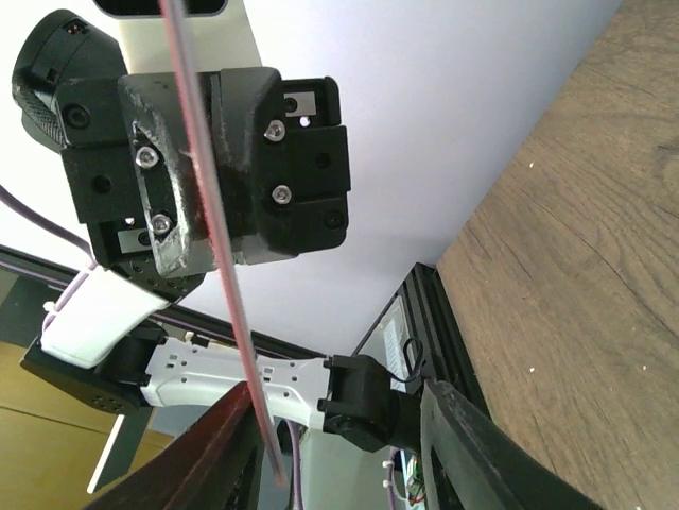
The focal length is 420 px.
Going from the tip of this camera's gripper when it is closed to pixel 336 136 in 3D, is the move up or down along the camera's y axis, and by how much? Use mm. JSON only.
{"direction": "up", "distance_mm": 80}

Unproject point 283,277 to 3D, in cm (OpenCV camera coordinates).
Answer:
(-9.8, 4.2, 76.2)

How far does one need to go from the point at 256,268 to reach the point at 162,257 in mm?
627

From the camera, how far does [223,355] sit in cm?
45.3

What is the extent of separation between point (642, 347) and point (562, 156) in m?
0.244

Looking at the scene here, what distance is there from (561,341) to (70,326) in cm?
43.6

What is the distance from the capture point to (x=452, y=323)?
1.819ft

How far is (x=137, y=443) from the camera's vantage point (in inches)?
33.81

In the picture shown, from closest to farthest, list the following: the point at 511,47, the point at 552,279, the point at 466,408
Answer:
the point at 466,408
the point at 552,279
the point at 511,47

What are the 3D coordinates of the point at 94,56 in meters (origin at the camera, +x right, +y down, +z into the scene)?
(-0.117, -0.096, 0.198)

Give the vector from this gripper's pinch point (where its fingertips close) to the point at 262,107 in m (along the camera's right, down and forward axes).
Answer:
(-0.023, -0.076, 0.021)

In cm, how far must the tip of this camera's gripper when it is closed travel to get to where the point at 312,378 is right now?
36.7

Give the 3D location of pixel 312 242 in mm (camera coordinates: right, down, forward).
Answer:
(-10, -5, 163)

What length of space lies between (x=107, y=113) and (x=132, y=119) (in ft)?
0.074

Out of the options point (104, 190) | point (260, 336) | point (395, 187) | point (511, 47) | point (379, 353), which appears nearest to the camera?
point (104, 190)

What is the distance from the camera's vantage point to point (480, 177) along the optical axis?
2.134 feet

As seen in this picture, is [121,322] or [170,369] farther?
[170,369]

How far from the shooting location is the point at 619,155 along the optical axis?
15.25 inches

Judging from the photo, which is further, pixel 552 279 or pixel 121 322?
pixel 552 279

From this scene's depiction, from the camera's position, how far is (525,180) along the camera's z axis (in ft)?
1.688

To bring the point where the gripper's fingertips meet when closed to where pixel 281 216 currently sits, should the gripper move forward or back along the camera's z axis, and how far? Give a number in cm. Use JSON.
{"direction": "forward", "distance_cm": 4.1}

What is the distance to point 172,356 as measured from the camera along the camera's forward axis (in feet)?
1.460

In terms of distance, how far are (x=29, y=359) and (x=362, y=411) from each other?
319 mm

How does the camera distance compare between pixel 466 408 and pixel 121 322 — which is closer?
pixel 466 408

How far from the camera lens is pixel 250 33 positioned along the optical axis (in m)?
0.152

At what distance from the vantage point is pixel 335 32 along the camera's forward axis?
0.544 meters

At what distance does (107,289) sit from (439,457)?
1.012ft
